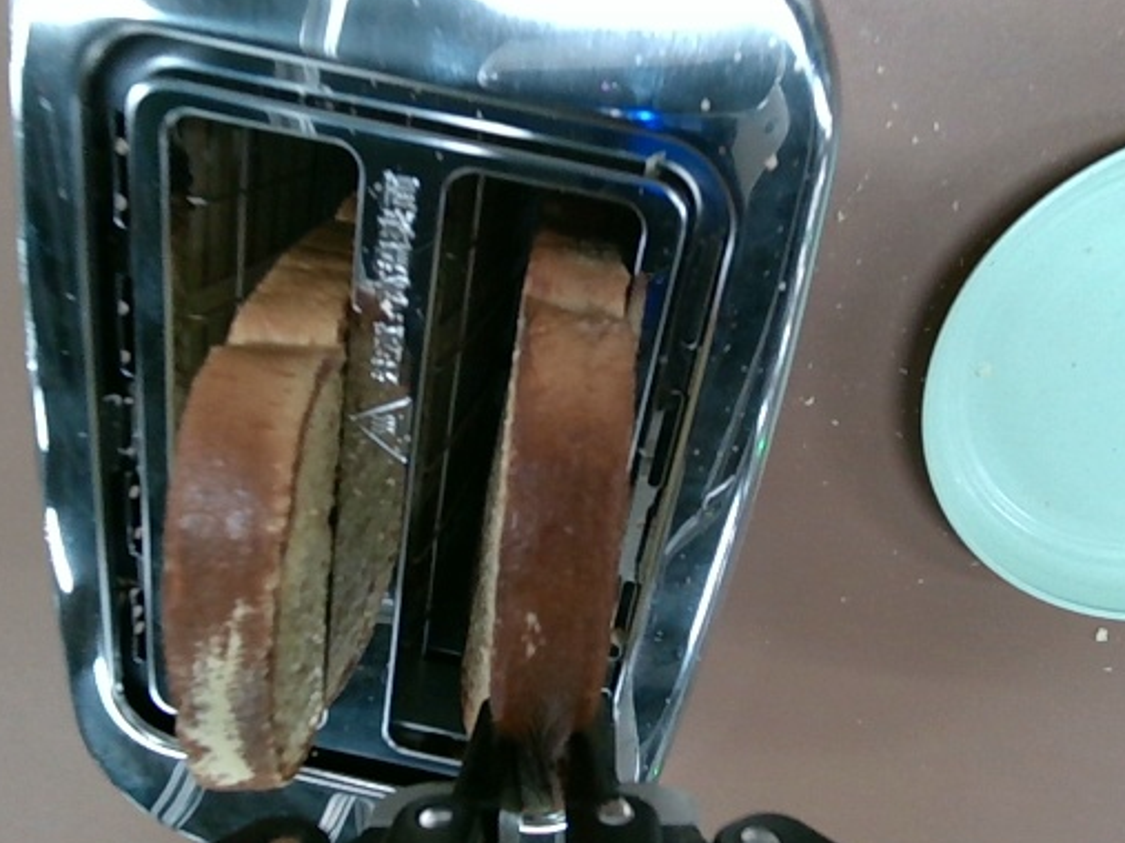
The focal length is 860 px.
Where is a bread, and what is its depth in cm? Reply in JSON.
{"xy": [555, 513], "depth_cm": 12.8}
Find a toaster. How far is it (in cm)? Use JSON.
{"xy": [249, 58], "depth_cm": 14.6}
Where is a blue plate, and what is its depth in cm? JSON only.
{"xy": [1112, 402], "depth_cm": 33.8}
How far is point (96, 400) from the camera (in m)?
0.175
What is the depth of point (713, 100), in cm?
14.1
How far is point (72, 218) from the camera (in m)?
0.161
